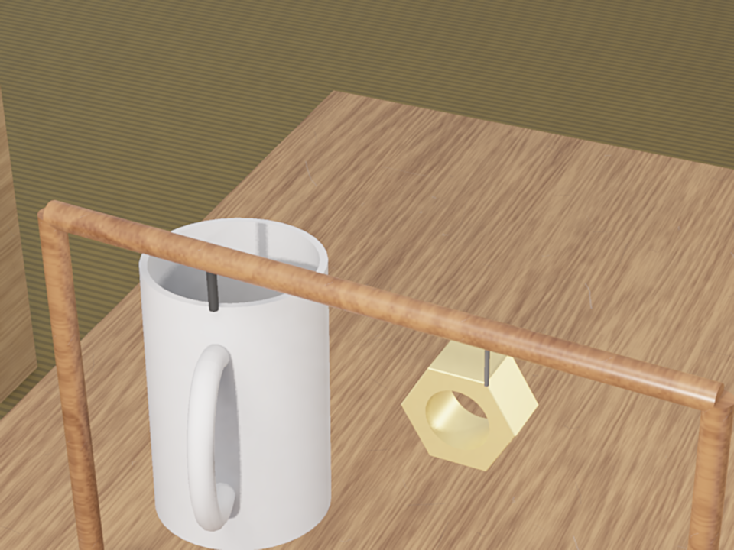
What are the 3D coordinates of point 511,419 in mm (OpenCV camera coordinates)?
(50, 50, 669)

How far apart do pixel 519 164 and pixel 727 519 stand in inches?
18.72

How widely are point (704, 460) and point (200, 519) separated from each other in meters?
0.195

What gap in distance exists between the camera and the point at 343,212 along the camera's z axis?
5.132ft

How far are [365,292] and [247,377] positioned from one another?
78mm

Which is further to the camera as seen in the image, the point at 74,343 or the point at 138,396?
the point at 138,396

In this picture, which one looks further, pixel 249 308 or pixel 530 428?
pixel 530 428

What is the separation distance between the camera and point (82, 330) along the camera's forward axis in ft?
8.271

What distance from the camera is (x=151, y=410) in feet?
2.484

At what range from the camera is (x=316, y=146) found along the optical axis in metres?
1.659

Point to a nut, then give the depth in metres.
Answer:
[456, 424], 0.694 metres

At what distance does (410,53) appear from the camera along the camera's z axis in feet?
10.473

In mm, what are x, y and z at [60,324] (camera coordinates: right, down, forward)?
(-118, 19, 745)

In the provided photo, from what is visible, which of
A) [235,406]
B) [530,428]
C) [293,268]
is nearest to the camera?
[293,268]

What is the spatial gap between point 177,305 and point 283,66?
2.471m

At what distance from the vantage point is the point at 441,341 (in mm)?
1408

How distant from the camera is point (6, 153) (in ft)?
7.455

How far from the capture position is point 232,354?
2.352 feet
